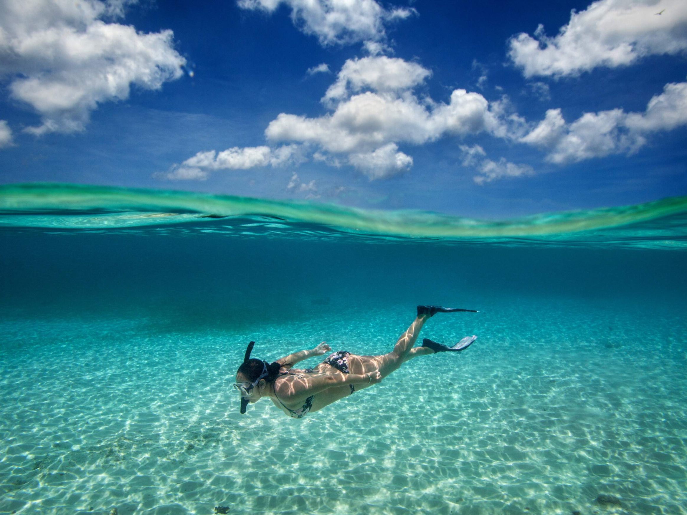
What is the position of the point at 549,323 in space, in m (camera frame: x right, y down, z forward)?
(12.39, 4.01, 20.28)

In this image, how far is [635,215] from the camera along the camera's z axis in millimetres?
13617

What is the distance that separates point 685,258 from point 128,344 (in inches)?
2342

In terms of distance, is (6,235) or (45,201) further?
(6,235)

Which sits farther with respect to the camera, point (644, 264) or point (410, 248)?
point (644, 264)

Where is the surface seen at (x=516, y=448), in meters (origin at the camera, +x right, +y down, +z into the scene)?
(3.54, 3.92, 6.88)

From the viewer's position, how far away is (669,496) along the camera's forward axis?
5689 millimetres

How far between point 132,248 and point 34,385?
70.0 meters

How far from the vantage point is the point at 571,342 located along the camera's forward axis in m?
15.6

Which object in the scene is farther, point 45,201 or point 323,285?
point 323,285

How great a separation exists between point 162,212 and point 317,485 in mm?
14166

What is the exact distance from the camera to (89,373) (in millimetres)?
10288

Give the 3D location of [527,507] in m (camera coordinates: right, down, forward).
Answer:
(2.92, 4.00, 5.36)

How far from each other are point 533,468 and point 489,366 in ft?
18.4

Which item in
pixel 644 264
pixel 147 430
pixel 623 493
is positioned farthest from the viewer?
pixel 644 264

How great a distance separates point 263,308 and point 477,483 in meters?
18.9

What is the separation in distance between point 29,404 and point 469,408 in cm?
1132

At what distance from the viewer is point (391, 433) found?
23.9 feet

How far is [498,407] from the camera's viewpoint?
8595 mm

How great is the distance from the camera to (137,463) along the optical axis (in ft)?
19.6

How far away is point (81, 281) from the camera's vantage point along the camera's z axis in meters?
57.9

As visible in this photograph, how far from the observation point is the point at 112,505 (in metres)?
5.04

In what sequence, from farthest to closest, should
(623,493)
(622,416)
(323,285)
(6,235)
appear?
(323,285) → (6,235) → (622,416) → (623,493)
